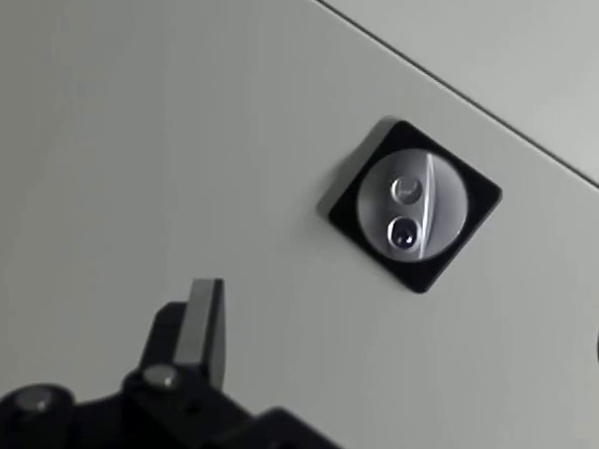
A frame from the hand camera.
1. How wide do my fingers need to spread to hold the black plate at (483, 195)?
Looks like 9.6 cm.
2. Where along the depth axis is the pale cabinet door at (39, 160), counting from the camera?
Estimated at 62.3 cm.
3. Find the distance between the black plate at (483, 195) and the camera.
It's roughly 46.7 cm from the lens.
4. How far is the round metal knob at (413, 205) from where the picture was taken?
The round metal knob at (413, 205) sits about 47.4 cm away.
